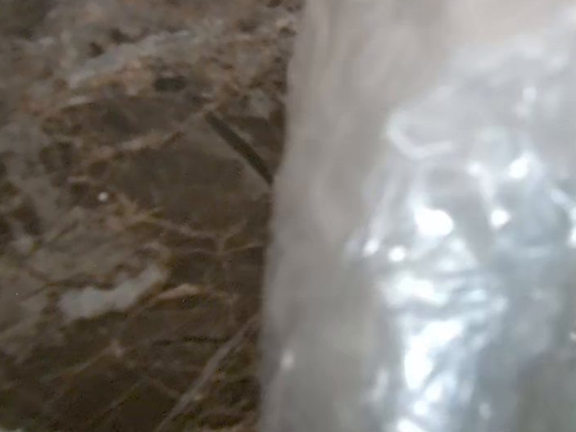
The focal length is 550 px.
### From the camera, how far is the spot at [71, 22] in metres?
0.098

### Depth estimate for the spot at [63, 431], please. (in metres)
0.096

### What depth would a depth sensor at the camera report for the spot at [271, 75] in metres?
0.111

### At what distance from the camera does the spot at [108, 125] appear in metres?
0.099

